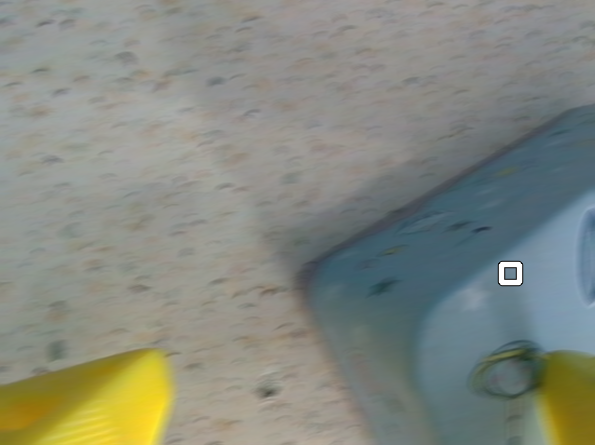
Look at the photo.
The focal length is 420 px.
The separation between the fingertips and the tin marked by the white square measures 1.6 in.
